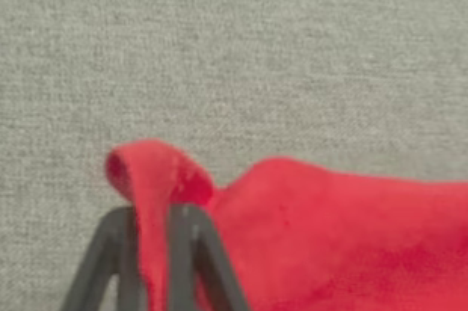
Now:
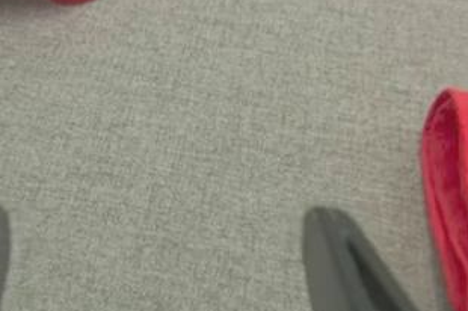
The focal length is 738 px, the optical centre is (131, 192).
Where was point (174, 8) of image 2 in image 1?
out of view
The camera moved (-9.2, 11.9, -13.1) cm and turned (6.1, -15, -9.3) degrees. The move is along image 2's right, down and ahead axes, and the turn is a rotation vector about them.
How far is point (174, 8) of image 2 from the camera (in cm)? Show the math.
In image 1: out of view, so can't triangulate
Depth ≈ 24.8 cm
